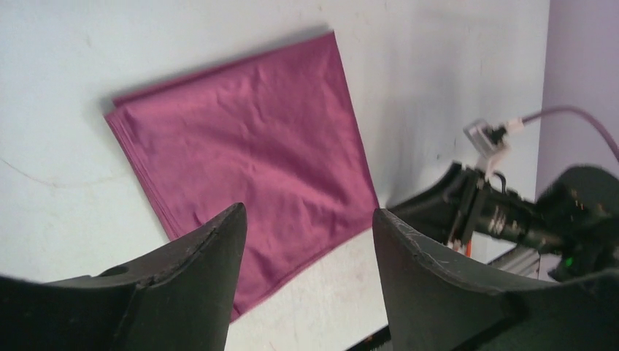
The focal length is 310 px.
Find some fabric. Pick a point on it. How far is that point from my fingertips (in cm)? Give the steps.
Where the fingertips would meet: pixel (307, 214), depth ≈ 14.9 cm
Fabric: pixel (237, 134), depth ≈ 31.8 cm
Forward = object depth − fingertip depth = 31.8 − 14.9 = 16.9 cm
Right of the fingertips ≈ -7.3 cm
Down from the fingertips ≈ -6.0 cm
Distance = √(forward² + right² + down²) = √(16.9² + (-7.3)² + (-6.0)²) = 19.4 cm
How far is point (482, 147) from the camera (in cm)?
36.5
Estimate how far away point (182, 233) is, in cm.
30.3
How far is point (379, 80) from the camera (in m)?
0.413
